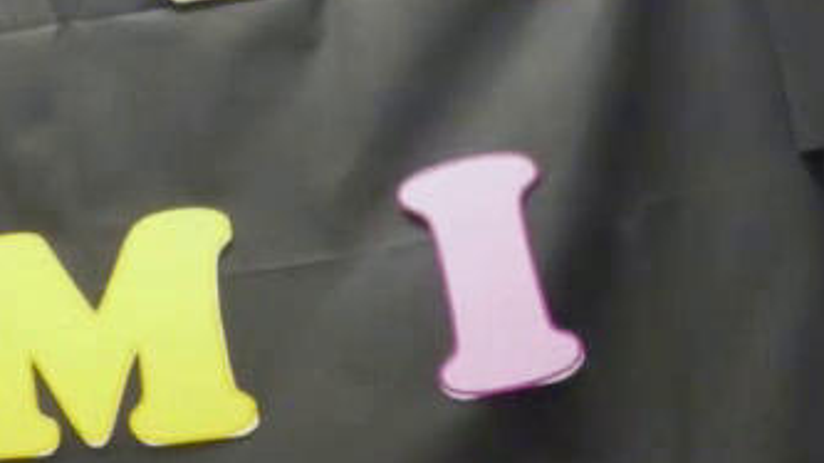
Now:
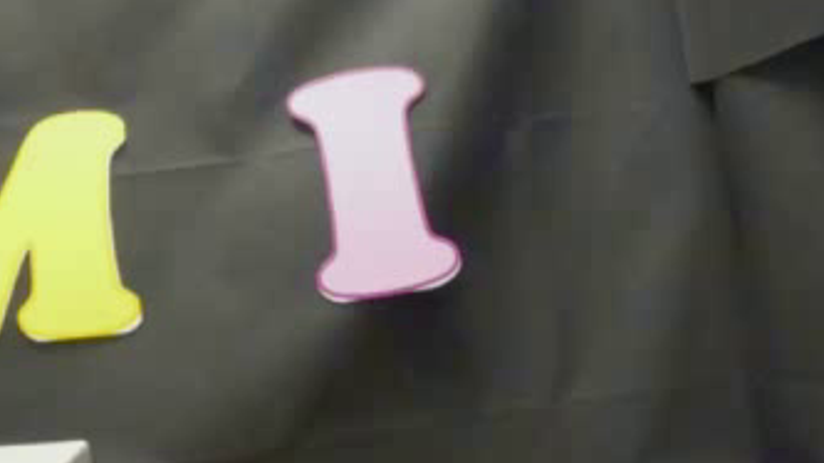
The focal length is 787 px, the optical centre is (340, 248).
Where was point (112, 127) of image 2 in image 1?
[217, 224]
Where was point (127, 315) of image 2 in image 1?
[243, 417]
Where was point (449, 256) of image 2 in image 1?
[571, 348]
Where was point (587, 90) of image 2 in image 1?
[699, 164]
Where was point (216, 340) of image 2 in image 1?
[336, 438]
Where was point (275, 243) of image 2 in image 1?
[394, 340]
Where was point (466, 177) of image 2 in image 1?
[583, 264]
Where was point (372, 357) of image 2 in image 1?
[495, 449]
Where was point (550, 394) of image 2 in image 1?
out of view
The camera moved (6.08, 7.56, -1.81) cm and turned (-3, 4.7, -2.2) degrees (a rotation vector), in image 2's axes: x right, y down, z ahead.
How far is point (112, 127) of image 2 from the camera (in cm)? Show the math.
Match in image 1: (217, 224)
Lens distortion: too large to triangulate
Depth ~ 87.7 cm
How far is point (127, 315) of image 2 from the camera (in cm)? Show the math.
Match in image 1: (243, 417)
Lens distortion: too large to triangulate
Depth ~ 85.6 cm
